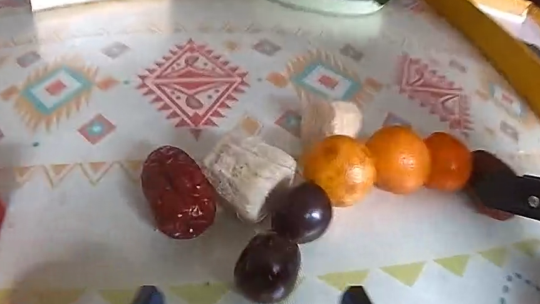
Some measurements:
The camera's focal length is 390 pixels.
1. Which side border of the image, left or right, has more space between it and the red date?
right
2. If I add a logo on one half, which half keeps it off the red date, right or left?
right
